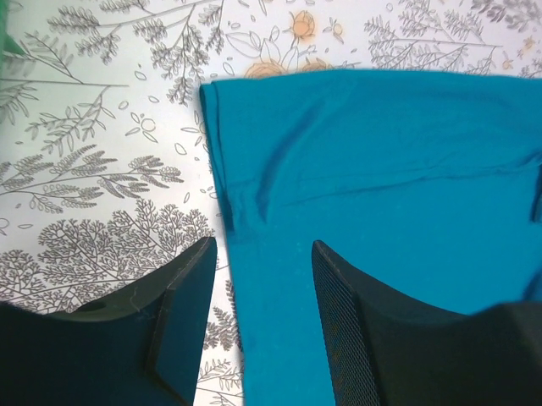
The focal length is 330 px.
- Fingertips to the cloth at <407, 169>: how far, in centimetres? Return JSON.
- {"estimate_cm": 19.6}
